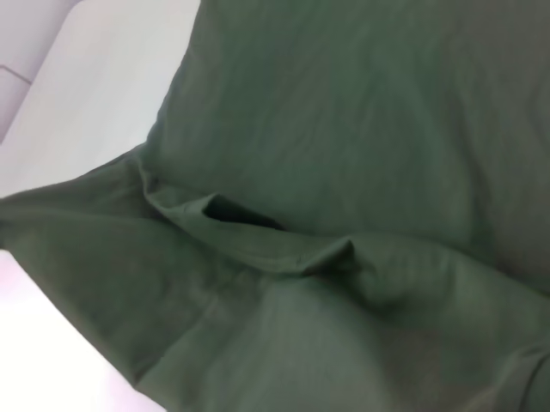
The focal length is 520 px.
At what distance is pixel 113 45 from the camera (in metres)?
0.733

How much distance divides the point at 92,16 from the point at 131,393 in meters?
0.587

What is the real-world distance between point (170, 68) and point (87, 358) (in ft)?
1.122

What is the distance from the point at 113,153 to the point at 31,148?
0.670ft

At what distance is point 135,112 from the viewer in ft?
2.100

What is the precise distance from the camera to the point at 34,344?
1.937ft

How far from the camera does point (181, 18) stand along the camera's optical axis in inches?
25.80

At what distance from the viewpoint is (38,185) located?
713mm

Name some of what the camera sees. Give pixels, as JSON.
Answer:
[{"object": "shirt", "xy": [362, 128]}]

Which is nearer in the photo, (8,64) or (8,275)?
(8,275)

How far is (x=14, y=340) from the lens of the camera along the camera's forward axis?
2.022 ft

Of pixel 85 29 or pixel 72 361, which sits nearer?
pixel 72 361

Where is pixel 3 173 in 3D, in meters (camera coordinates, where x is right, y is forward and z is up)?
(-0.414, 0.788, 0.051)

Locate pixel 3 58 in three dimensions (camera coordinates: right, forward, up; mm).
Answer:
(-423, 804, 229)

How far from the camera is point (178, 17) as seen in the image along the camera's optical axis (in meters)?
0.661

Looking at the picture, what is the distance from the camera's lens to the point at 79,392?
20.45 inches

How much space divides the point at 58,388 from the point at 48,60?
0.535 m
